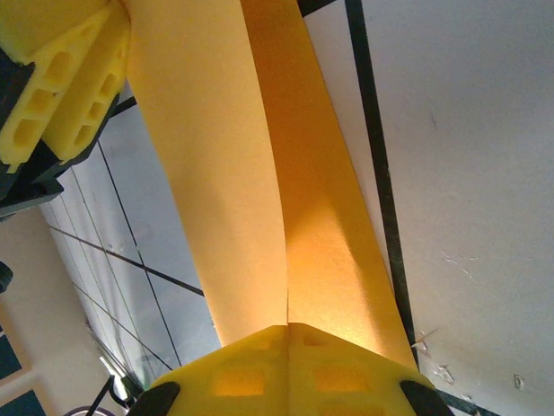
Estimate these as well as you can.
how far away is pixel (173, 172) from the camera in this shot
Use m. A rough figure will do.
0.16m
how far away is pixel (397, 217) from the camera in this shot
Use m. A rough figure will do.
0.08m
how far away is pixel (274, 252) from the camera in this shot
Use m. A rough figure will do.
0.12m
how far away is pixel (21, 207) from the camera in this shot
Use m. A rough figure will do.
0.14m
how far away is pixel (529, 261) from the camera in this shot
Use m. A rough figure will do.
0.06m
how far away is pixel (504, 357) from the camera in this shot
Use m. A rough figure will do.
0.07m
For this image, determine the depth of pixel (508, 273). Use m. A rough figure will do.
0.07m
Report the point-to-point distance between pixel (504, 357) and pixel (173, 172). Use m. A rough figure will do.
0.13m
